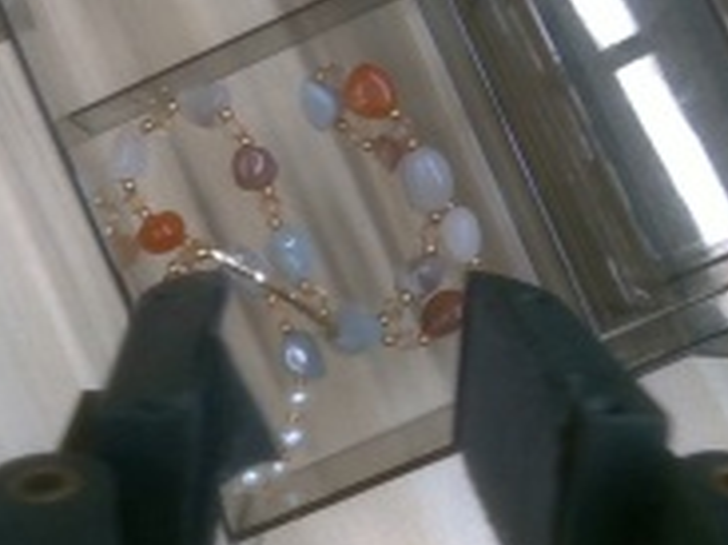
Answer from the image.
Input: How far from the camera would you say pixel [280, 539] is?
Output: ~7.3 in
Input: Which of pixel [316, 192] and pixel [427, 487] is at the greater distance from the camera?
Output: pixel [427, 487]
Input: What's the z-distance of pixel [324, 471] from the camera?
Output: ~5.9 in
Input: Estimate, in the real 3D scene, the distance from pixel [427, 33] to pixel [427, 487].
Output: ~3.8 in
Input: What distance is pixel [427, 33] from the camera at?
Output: ~6.2 in
